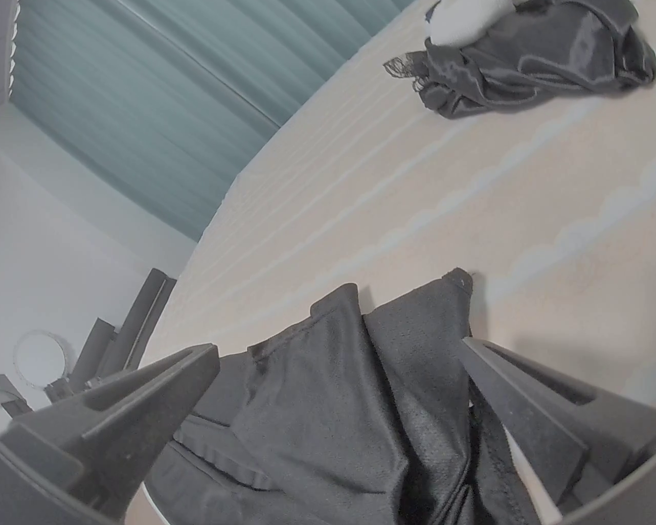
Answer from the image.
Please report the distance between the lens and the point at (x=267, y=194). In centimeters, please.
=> 62.7 centimetres
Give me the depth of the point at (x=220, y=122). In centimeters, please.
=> 149.0 centimetres
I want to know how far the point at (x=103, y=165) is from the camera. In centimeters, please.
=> 179.3 centimetres
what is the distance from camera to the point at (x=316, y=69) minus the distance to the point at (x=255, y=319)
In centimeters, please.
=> 86.4 centimetres
